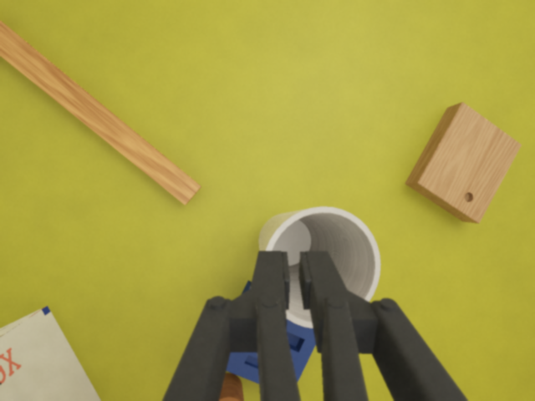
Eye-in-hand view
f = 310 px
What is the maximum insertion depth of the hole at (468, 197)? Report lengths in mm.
5
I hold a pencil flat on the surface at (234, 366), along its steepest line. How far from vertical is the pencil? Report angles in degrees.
90
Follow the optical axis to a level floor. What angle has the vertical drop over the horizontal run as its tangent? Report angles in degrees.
81
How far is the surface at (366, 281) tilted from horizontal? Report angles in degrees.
84
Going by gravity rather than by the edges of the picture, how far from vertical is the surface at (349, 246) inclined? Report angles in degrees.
6
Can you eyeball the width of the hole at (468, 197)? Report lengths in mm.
8
